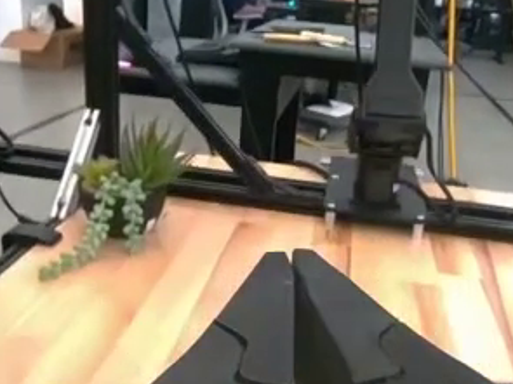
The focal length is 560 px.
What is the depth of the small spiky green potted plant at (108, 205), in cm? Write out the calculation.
True size ≈ 8.1 cm
Opposite edges: (82, 191), (148, 226)
Size in the image = √((148 − 82)² + (226 − 191)²) = 75 px
Distance = focal length × true size ÷ size in the image = 560 × 8.1 ÷ 75 = 60.5 cm
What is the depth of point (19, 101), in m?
4.494
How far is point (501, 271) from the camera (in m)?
0.612
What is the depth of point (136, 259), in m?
0.590
